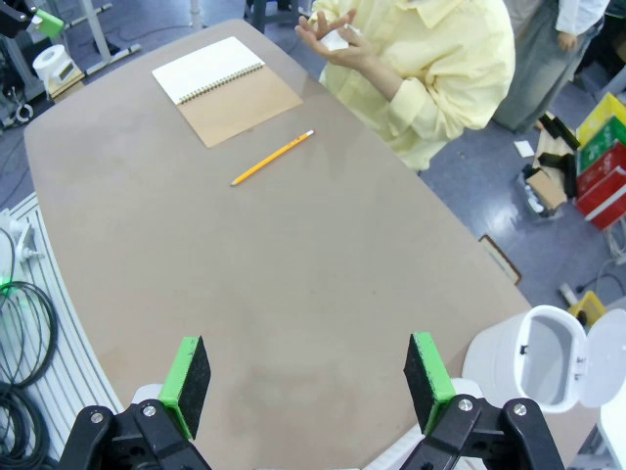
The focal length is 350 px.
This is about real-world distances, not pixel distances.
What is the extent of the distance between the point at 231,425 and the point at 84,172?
0.496 meters

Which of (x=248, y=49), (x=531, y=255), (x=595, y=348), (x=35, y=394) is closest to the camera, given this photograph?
(x=595, y=348)

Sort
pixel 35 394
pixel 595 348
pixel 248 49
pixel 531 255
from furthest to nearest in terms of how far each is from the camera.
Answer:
pixel 531 255 > pixel 248 49 > pixel 35 394 > pixel 595 348

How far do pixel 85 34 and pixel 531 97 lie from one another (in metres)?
3.287

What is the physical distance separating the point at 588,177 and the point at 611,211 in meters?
0.260

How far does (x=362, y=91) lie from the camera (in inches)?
28.19

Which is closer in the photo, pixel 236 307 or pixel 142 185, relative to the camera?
pixel 236 307

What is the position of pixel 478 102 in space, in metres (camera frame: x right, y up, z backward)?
(0.311, 0.266, -0.578)

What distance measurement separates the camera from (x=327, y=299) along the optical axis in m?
0.496

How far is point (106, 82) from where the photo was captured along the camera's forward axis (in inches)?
25.38

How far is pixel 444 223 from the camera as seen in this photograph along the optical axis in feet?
1.857

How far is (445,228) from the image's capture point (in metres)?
0.563

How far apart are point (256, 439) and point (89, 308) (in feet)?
1.006

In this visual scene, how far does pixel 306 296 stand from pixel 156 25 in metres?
2.646

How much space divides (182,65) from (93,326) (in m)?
0.559

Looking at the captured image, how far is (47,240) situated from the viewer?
2.039 ft

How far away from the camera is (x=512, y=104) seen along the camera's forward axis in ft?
5.918

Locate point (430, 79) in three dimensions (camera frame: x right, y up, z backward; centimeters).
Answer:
(22.0, 30.7, -58.9)

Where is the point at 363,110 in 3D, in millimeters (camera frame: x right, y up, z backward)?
(112, 298, -744)

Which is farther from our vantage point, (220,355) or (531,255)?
(531,255)

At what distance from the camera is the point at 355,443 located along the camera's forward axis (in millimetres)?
417

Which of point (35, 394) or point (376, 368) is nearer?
point (376, 368)

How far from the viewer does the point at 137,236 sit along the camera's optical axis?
0.507 meters
